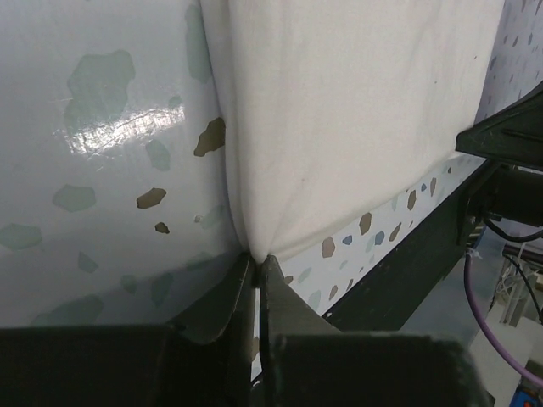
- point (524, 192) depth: 38cm.
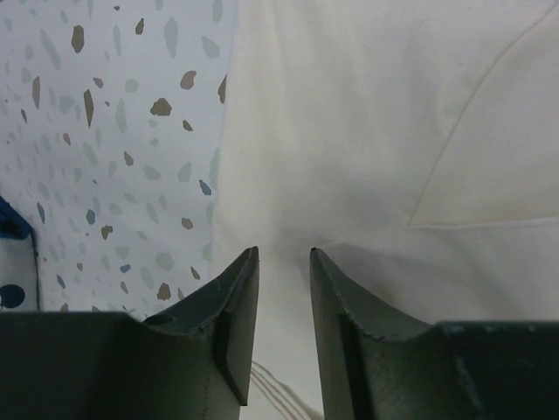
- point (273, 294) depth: 20cm.
